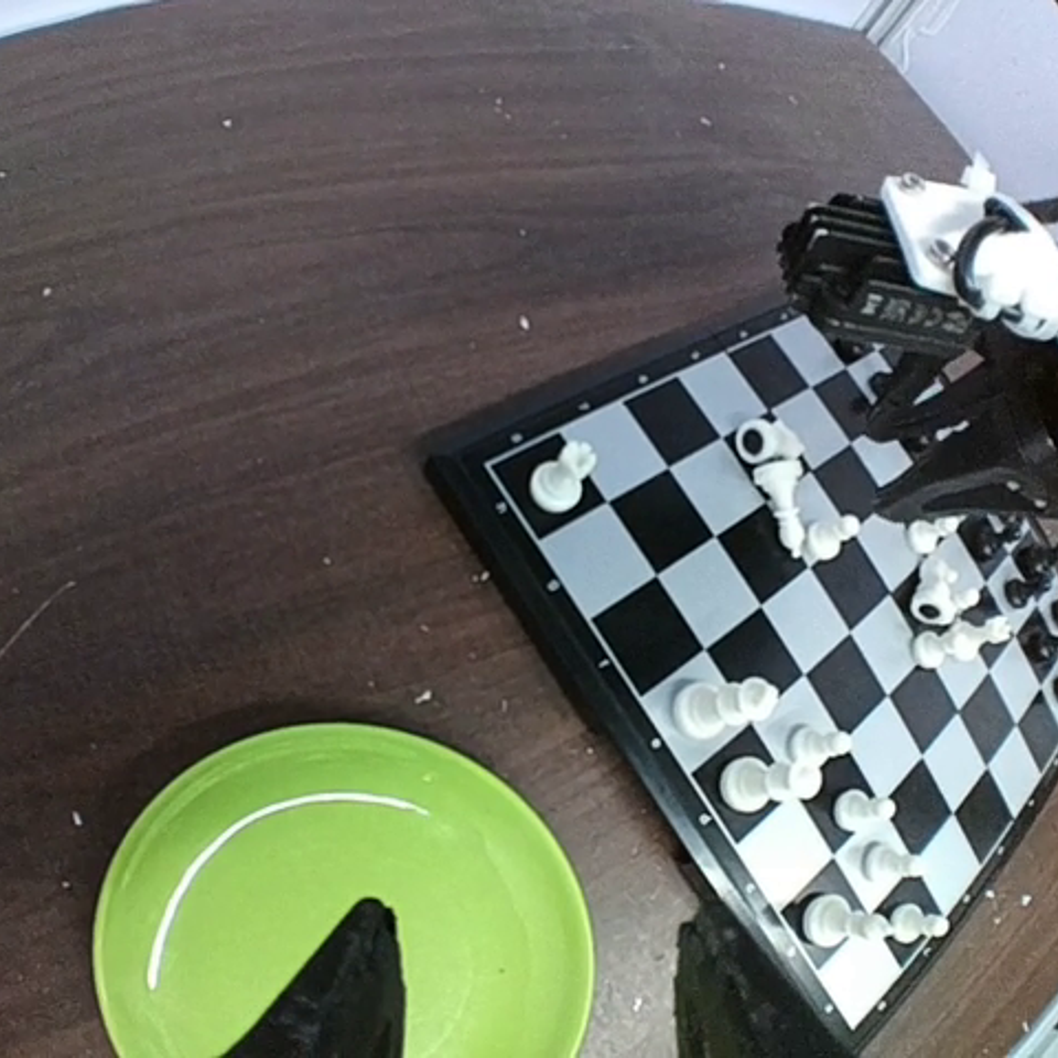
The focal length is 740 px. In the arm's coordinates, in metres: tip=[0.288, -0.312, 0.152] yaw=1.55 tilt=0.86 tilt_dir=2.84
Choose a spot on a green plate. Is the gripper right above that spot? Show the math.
Green plate: pixel (296, 825)
Where the gripper would land: (406, 880)
Gap right in the image ≈ -0.035 m
Gap up in the image ≈ 0.015 m
Image right, in the arm's axes = (cos(yaw), sin(yaw)) = (cos(1.55), sin(1.55)) = (0.021, 1.000)
Image up, in the arm's axes = (-sin(yaw), cos(yaw)) = (-1.000, 0.021)
Move = gap right · image right + gap up · image up = -0.035 · (0.021, 1.000) + 0.015 · (-1.000, 0.021) = (-0.016, -0.035) m
New position = tip + move = (0.288, -0.312) + (-0.016, -0.035) = (0.272, -0.347) m
Length of the move = √((-0.016)² + (-0.035)²) = 0.038 m
Lined up (within 0.02 m)? 0.038 ≥ 0.02, so no
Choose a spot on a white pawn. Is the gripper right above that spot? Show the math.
White pawn: pixel (554, 486)
Where the gripper would land: (406, 880)
Gap right in the image ≈ 0.041 m
Gap up in the image ≈ 0.132 m
Image right, in the arm's axes = (cos(yaw), sin(yaw)) = (cos(1.55), sin(1.55)) = (0.021, 1.000)
Image up, in the arm's axes = (-sin(yaw), cos(yaw)) = (-1.000, 0.021)
Move = gap right · image right + gap up · image up = 0.041 · (0.021, 1.000) + 0.132 · (-1.000, 0.021) = (-0.131, 0.044) m
New position = tip + move = (0.288, -0.312) + (-0.131, 0.044) = (0.157, -0.268) m
Length of the move = √((-0.131)² + 0.044²) = 0.138 m
Lined up (within 0.02 m)? 0.138 ≥ 0.02, so no
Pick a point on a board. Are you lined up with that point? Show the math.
Board: pixel (653, 589)
Where the gripper would land: (406, 880)
Gap right in the image ≈ 0.080 m
Gap up in the image ≈ 0.100 m
Image right, in the arm's axes = (cos(yaw), sin(yaw)) = (cos(1.55), sin(1.55)) = (0.021, 1.000)
Image up, in the arm's axes = (-sin(yaw), cos(yaw)) = (-1.000, 0.021)
Move = gap right · image right + gap up · image up = 0.080 · (0.021, 1.000) + 0.100 · (-1.000, 0.021) = (-0.098, 0.082) m
New position = tip + move = (0.288, -0.312) + (-0.098, 0.082) = (0.190, -0.230) m
Length of the move = √((-0.098)² + 0.082²) = 0.128 m
Lined up (within 0.02 m)? 0.128 ≥ 0.02, so no
